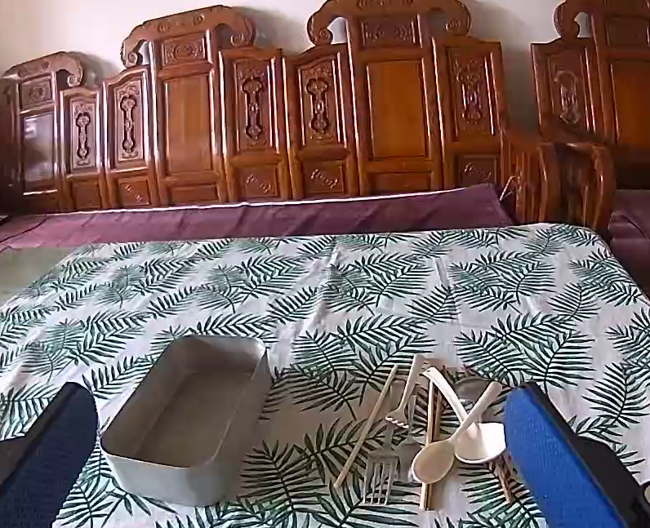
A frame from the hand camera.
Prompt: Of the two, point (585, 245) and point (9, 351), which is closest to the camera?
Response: That would be point (9, 351).

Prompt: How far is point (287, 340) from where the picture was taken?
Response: Maybe 0.660 m.

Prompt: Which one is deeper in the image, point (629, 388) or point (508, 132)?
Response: It's point (508, 132).

